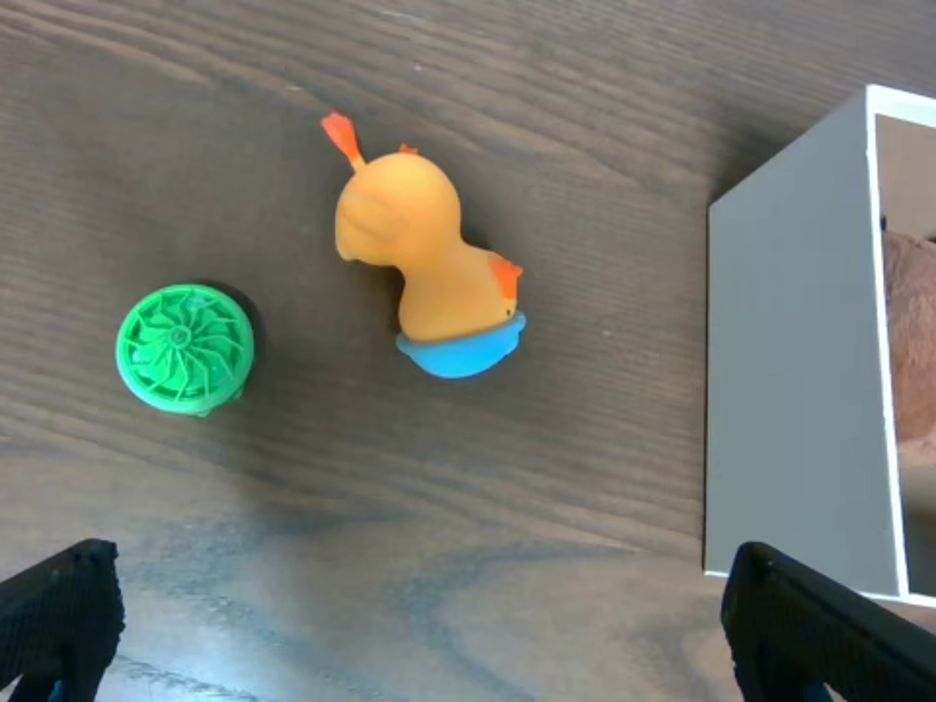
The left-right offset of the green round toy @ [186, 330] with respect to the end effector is 8.7 centimeters left.
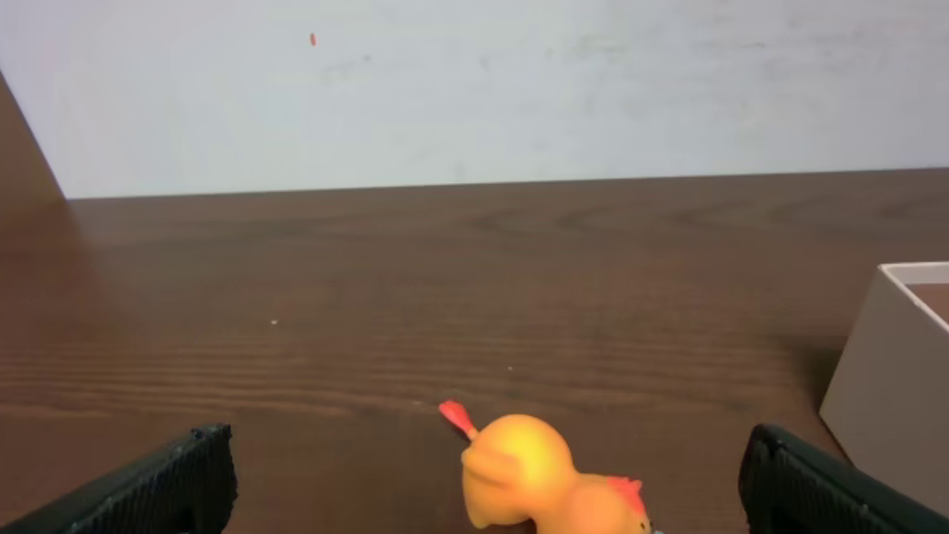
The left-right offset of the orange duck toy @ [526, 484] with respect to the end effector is 2.1 centimeters right.
